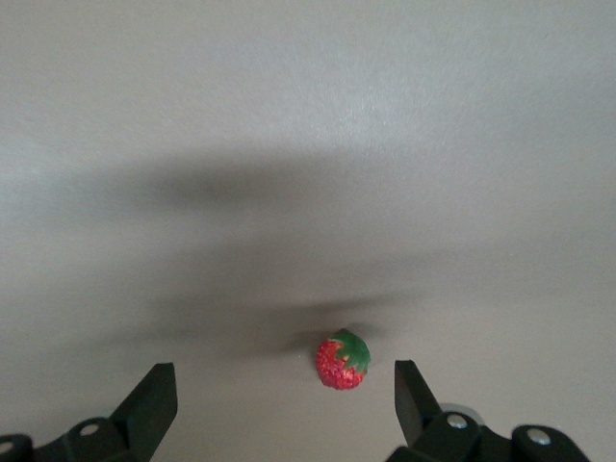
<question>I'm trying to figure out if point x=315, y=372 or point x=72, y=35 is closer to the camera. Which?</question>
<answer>point x=72, y=35</answer>
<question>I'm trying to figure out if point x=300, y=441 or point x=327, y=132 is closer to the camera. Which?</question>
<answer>point x=327, y=132</answer>
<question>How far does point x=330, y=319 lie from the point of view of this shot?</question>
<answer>around 22.7 cm</answer>
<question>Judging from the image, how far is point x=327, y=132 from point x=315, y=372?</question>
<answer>around 14.6 cm</answer>
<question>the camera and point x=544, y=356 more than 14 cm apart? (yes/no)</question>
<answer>yes</answer>
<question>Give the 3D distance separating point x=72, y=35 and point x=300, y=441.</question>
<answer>around 27.1 cm</answer>
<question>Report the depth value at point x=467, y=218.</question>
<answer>around 21.3 cm</answer>
